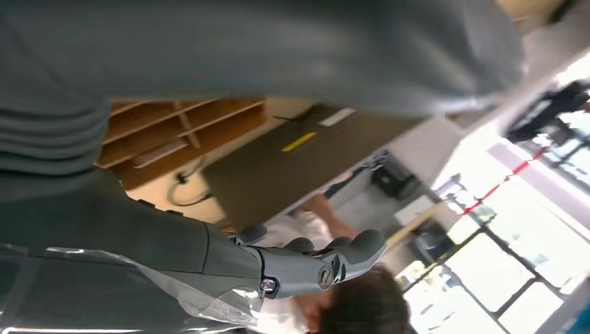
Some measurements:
Compute the depth of the surface at (396, 124) in camera coordinates. Use mm.
507
For this photo, is the surface at (179, 177) or the surface at (395, 259) closer to the camera?
surface at (179, 177)
The surface at (291, 200) and the surface at (167, 184): which is further from the camera?
surface at (167, 184)
Which one's nearer, the surface at (110, 158) or the surface at (336, 159)?
surface at (110, 158)
Distance from the surface at (395, 259) to the surface at (167, 184)? Use mm.
3238
Give me the direct distance from the surface at (396, 124) to the surface at (110, 158). Use mm.
421
